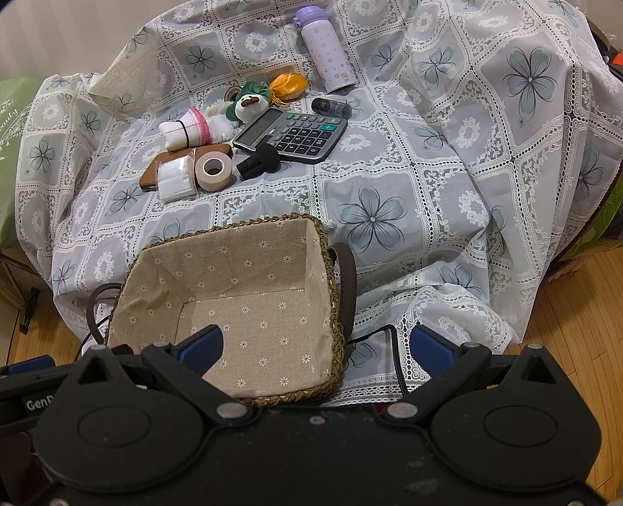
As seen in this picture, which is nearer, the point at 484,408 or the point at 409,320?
the point at 484,408

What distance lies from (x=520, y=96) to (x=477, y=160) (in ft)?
0.328

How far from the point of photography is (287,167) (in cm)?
37.7

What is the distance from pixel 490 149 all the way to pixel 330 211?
20.6 centimetres

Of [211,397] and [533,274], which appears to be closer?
[211,397]

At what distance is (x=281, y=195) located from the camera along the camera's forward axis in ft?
1.091

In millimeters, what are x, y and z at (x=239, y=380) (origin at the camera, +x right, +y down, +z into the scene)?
(-88, 134, 293)

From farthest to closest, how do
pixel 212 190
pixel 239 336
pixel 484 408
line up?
pixel 212 190 > pixel 239 336 > pixel 484 408

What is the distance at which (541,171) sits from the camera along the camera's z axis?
0.712ft

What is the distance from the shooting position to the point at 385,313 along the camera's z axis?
30.7cm

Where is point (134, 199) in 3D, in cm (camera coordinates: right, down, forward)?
(-29.7, -9.4, 39.7)

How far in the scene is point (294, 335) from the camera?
0.322 metres

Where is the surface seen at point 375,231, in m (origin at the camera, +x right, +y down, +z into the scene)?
(0.060, -0.028, 0.311)

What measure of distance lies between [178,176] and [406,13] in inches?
20.47

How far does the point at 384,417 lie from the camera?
5.4 centimetres

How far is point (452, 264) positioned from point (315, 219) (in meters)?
0.176

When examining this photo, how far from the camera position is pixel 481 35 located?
24.5cm

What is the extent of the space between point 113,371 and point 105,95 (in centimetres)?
73.5

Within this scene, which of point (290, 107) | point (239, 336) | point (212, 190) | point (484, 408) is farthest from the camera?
point (290, 107)

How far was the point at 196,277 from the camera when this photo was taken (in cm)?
34.8

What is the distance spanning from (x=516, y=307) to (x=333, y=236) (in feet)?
0.774

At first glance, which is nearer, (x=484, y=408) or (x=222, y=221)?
(x=484, y=408)

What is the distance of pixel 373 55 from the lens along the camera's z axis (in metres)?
0.480
